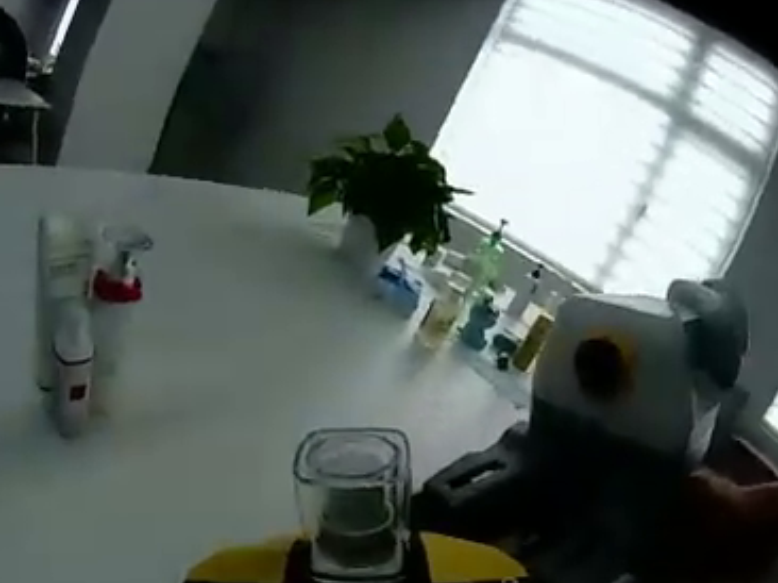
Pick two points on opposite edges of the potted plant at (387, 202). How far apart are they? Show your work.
True size ~ 35.0 cm
Edges: (340, 148), (429, 251)
Apparent size = sqrt((429 - 340)**2 + (251 - 148)**2) = 136 px
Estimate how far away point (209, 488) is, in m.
0.35
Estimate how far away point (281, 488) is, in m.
0.39
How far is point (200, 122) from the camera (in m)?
3.12
